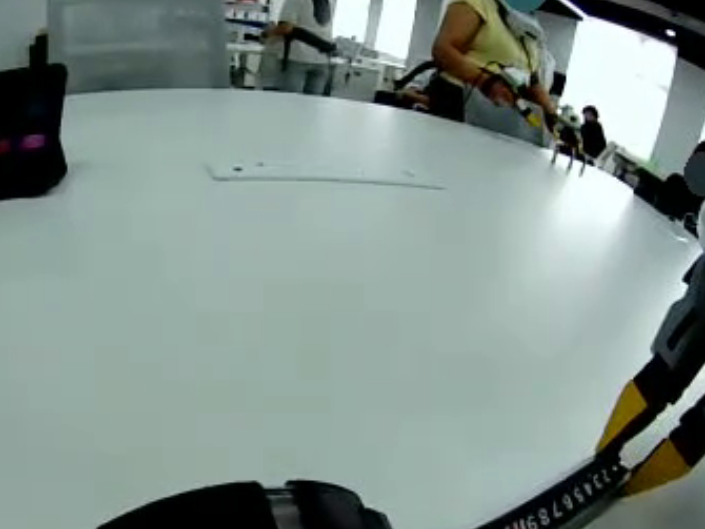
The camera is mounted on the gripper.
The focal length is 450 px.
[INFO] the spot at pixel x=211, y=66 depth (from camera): 42.2in
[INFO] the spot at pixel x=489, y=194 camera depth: 26.5in
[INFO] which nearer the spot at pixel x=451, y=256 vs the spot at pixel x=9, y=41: the spot at pixel x=451, y=256
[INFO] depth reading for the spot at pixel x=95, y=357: 8.0in
